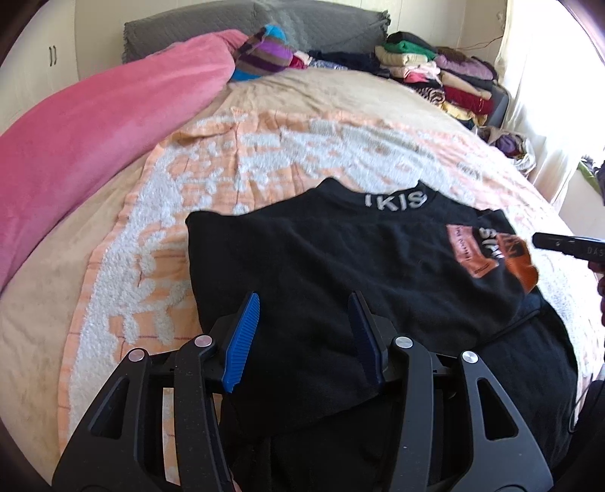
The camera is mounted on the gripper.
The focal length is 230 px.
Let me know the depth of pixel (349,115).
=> roughly 0.487 m
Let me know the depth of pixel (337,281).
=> roughly 0.154 m
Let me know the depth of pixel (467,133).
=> roughly 0.642 m
